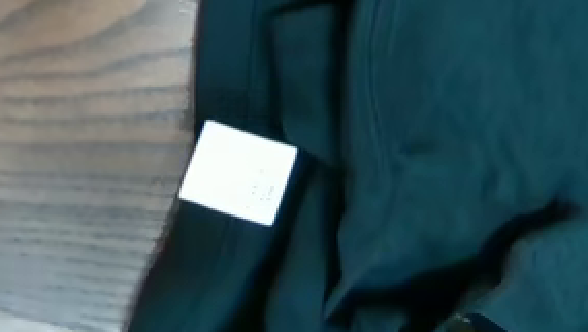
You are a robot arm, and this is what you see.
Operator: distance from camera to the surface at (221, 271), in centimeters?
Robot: Somewhere near 22.6 cm.
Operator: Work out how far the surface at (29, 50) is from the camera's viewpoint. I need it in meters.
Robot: Roughly 0.213 m.
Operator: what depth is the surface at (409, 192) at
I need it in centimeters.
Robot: Estimated at 21.3 cm.
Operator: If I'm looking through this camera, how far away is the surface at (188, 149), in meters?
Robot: 0.231 m or so.
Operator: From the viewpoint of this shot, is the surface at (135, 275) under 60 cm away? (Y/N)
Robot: Y
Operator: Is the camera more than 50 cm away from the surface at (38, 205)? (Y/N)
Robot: N
